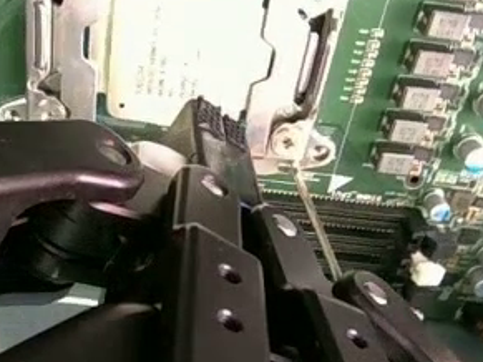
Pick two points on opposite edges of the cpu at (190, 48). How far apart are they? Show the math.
Real size ≈ 4.6 cm
Edge pixels: (103, 40), (270, 56)
Size in the image = sqrt((270 - 103)^2 + (56 - 40)^2) = 168 px
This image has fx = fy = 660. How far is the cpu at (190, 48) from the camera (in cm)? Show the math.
Depth = focal length * real size / size in the image = 660 * 4.6 / 168 = 18.1 cm
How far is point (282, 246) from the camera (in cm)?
12.4
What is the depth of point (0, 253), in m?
0.114
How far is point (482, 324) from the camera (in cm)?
23.4
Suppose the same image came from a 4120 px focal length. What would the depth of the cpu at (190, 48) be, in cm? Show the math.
Depth = focal length * real size / size in the image = 4120 * 4.6 / 168 = 112.8 cm
